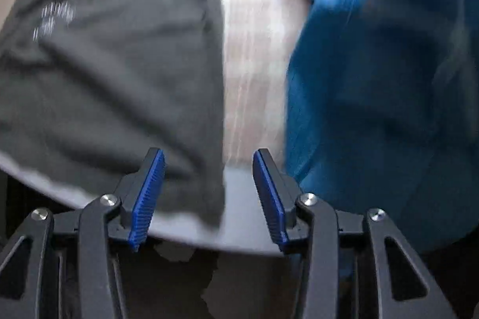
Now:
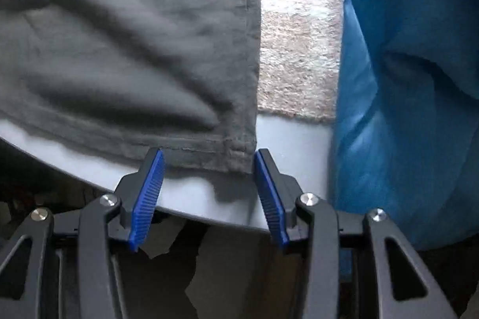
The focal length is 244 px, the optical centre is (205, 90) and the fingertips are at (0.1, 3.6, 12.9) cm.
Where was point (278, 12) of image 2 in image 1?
[237, 77]
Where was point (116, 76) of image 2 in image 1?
[114, 135]
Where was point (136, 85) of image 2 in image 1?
[130, 144]
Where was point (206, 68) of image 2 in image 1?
[182, 133]
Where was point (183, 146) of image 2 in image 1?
[171, 190]
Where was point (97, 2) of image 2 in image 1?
[93, 69]
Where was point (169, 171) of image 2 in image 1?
[163, 208]
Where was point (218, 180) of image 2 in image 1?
[201, 215]
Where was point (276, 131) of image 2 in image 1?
[241, 178]
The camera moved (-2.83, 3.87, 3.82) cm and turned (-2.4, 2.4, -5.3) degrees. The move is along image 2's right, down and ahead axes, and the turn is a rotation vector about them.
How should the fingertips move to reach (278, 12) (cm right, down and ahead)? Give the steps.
Same point in image 1: (237, 77)
Lens distortion: too large to triangulate
Depth by eye ≈ 15.8 cm
Right of the camera ≈ 5.0 cm
Down from the camera ≈ -5.5 cm
From the fingertips = (right, down, depth) - fingertips = (5.0, -5.5, 15.8) - (0.1, 3.6, 12.9) = (4.9, -9.1, 2.9) cm
Would closing now pinch that exact spot? no
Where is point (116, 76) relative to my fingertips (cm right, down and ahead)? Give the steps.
Same point in image 1: (114, 135)
Lens distortion: too large to triangulate
Depth by eye ≈ 15.8 cm
Right of the camera ≈ -6.1 cm
Down from the camera ≈ -1.0 cm
From the fingertips = (right, down, depth) - fingertips = (-6.1, -1.0, 15.8) - (0.1, 3.6, 12.9) = (-6.2, -4.6, 2.9) cm
Would closing now pinch that exact spot? no
